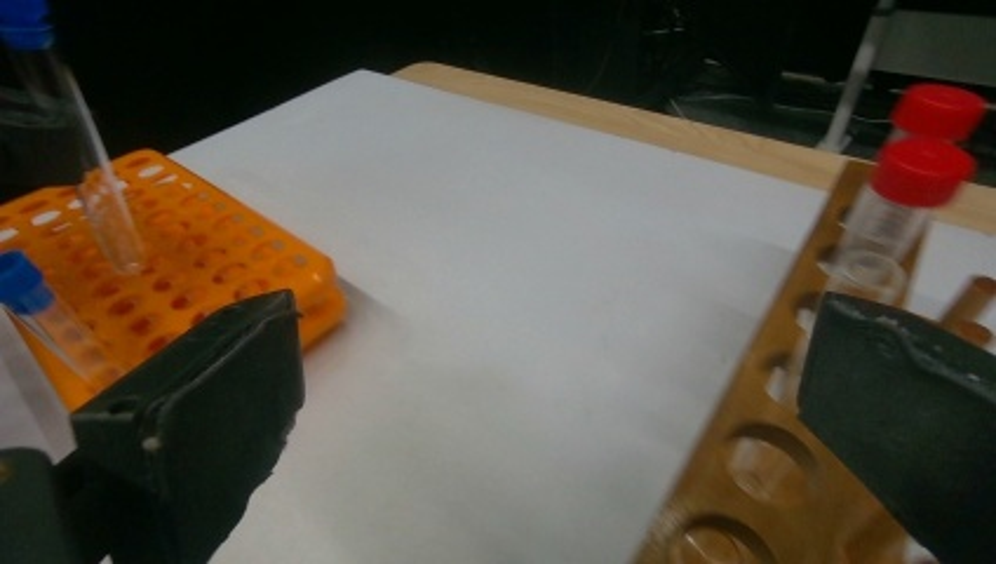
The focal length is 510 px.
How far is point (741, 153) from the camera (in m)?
0.43
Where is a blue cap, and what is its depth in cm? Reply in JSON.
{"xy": [27, 294], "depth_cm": 17.7}
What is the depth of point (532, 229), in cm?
35.0
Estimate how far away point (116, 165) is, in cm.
36.9
